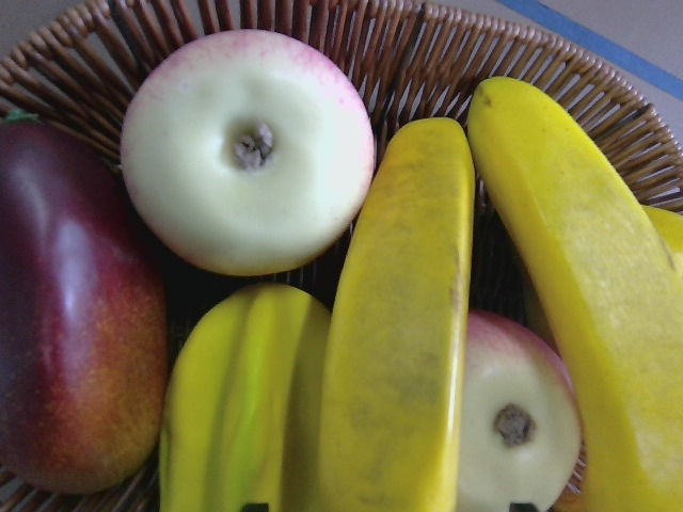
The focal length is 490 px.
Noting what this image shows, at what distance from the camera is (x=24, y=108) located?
159mm

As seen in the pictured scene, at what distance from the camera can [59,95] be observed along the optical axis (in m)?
0.164

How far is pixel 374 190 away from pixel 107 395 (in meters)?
0.101

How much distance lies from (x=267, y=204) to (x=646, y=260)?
0.362ft

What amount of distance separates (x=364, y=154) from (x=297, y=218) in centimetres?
3.0

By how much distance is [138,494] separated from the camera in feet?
0.572

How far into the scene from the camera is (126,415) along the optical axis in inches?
5.72

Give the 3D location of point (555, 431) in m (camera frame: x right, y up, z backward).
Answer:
(0.068, -0.056, -0.157)

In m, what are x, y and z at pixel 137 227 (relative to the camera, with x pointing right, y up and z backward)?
(-0.064, 0.008, -0.154)

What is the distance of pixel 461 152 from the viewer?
0.544ft

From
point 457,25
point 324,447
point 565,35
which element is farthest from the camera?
point 565,35

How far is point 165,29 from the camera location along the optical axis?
0.543ft

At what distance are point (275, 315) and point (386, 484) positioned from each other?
2.27 inches

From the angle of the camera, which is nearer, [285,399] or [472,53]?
[285,399]

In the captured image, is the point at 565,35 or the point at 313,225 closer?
the point at 313,225

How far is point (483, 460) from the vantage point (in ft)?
0.495

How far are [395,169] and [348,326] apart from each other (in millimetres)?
57

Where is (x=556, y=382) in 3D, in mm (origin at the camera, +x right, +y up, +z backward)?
(69, -42, -160)

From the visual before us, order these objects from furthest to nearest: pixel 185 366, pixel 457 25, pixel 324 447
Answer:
1. pixel 457 25
2. pixel 185 366
3. pixel 324 447

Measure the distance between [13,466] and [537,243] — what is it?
169mm

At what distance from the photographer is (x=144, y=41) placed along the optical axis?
0.548ft

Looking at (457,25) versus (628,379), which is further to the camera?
(457,25)

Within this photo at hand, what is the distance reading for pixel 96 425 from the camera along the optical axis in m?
0.138
